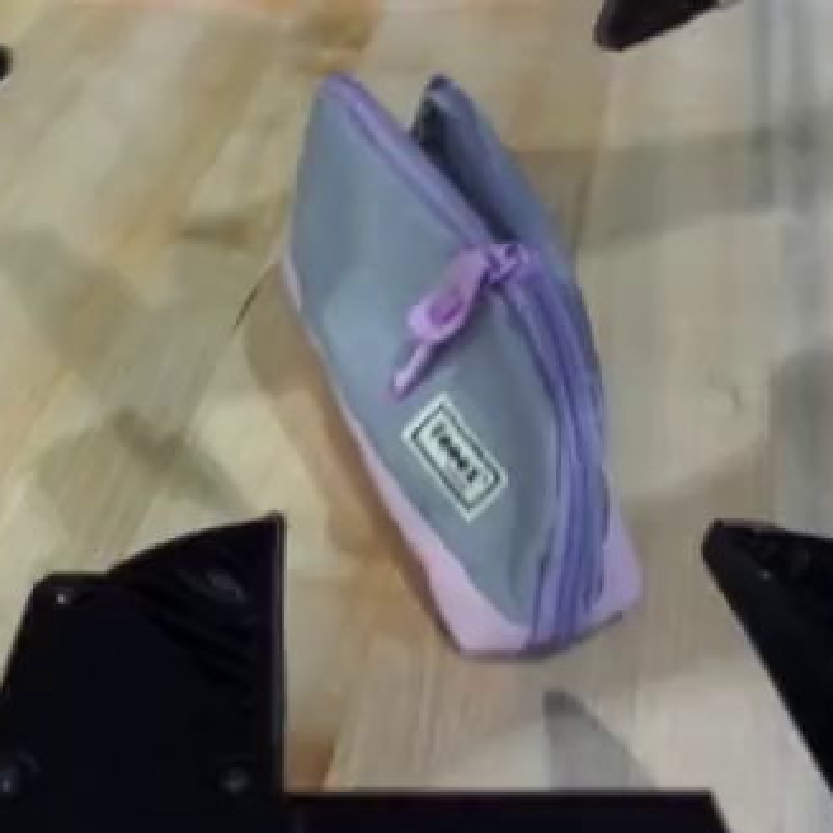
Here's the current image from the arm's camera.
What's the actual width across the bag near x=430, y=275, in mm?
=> 90 millimeters
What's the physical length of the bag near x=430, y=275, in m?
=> 0.212 meters
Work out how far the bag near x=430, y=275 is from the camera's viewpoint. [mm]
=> 311 millimeters
